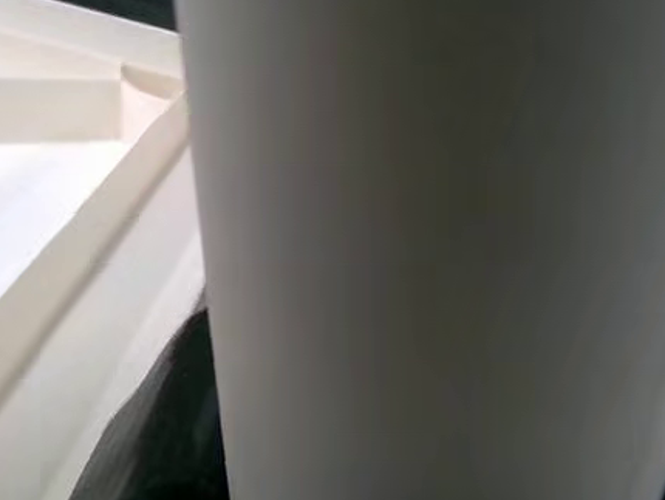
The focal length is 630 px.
- depth of the surface at (659, 265)
- 5.2 cm.
- distance from camera to the surface at (654, 288)?
- 5.3 cm.
- does the surface at (450, 95) sit further than 3 cm away from the lens
True or false?
- True.
- What's the z-distance of the surface at (647, 311) from the camera?
- 5.4 cm.
- Find the depth of the surface at (641, 50).
- 4.4 cm.
- Camera distance of the surface at (492, 136)?
- 4.7 cm.
- What's the depth of the surface at (262, 14) in this frame?
- 4.8 cm.
